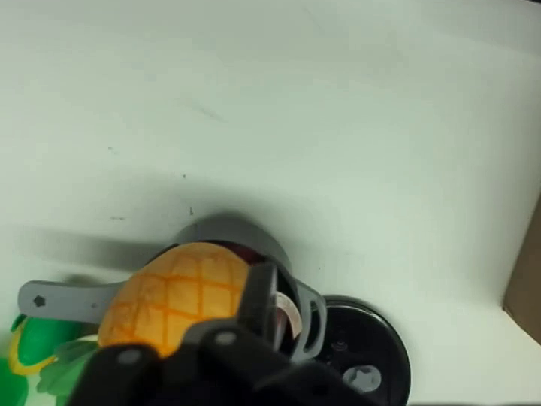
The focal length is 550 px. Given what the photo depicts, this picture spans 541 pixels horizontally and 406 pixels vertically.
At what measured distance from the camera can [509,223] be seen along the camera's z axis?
0.44 metres

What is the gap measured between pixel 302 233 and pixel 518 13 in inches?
9.37

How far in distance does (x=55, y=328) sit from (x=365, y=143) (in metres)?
0.27

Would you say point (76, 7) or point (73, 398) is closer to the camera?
point (73, 398)

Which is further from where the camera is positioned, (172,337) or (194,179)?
(194,179)

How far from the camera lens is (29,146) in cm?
43.5

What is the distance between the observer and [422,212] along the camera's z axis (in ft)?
1.44

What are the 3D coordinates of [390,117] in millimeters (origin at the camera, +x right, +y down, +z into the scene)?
(94, -67, 427)

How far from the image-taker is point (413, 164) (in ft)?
1.42

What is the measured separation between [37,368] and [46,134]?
0.582ft

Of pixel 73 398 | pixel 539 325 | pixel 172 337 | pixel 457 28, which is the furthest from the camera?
pixel 457 28

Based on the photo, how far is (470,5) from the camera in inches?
16.21

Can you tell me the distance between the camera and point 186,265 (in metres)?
0.32

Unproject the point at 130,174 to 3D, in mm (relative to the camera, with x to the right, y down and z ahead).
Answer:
(-108, -22, 438)

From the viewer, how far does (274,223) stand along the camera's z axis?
443mm

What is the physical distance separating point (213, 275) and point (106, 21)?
222 mm

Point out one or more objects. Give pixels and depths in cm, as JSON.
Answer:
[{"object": "round black lid", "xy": [361, 355], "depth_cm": 43.7}]

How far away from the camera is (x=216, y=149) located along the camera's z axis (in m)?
0.43
